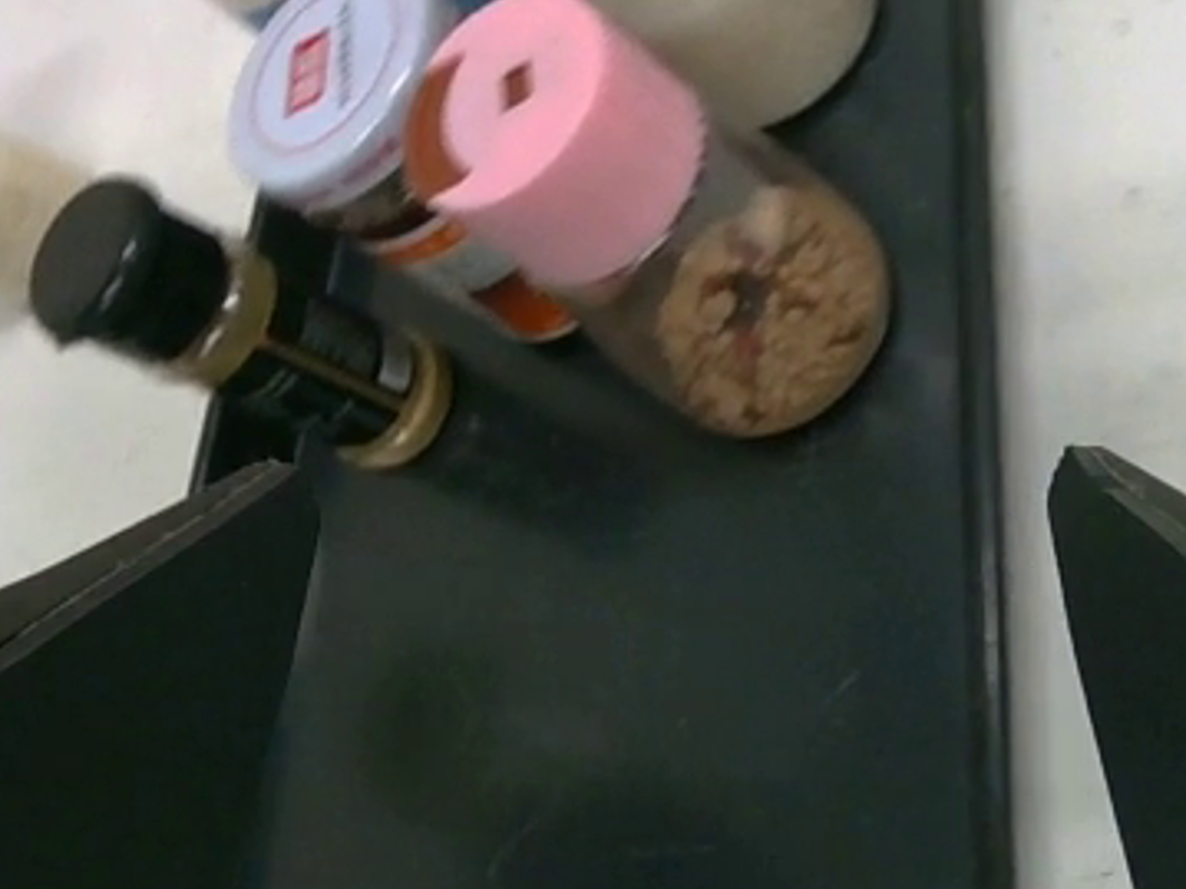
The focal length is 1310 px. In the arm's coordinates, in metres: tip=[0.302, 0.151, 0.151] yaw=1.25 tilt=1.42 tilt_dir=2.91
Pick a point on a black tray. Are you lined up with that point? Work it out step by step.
Black tray: at (639, 808)
Spot straight below the gripper: (1028, 684)
Gap right in the image ≈ -0.098 m
Gap up in the image ≈ -0.009 m
Image right, in the arm's axes = (cos(yaw), sin(yaw)) = (cos(1.25), sin(1.25)) = (0.315, 0.949)
Image up, in the arm's axes = (-sin(yaw), cos(yaw)) = (-0.949, 0.315)
Move = gap right × image right + gap up × image up = -0.098 × (0.315, 0.949) + (-0.009) × (-0.949, 0.315) = (-0.022, -0.096) m
New position = tip + move = (0.302, 0.151) + (-0.022, -0.096) = (0.280, 0.055) m
Distance to move = √((-0.022)² + (-0.096)²) = 0.098 m
Lined up (within 0.02 m)? 0.098 ≥ 0.02, so no
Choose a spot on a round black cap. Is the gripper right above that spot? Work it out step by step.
Round black cap: at (133, 279)
Spot straight below the gripper: (1028, 684)
Gap right in the image ≈ -0.159 m
Gap up in the image ≈ 0.092 m
Image right, in the arm's axes = (cos(yaw), sin(yaw)) = (cos(1.25), sin(1.25)) = (0.315, 0.949)
Image up, in the arm's axes = (-sin(yaw), cos(yaw)) = (-0.949, 0.315)
Move = gap right × image right + gap up × image up = -0.159 × (0.315, 0.949) + 0.092 × (-0.949, 0.315) = (-0.137, -0.122) m
New position = tip + move = (0.302, 0.151) + (-0.137, -0.122) = (0.165, 0.029) m
Distance to move = √((-0.137)² + (-0.122)²) = 0.183 m
Lined up (within 0.02 m)? 0.183 ≥ 0.02, so no
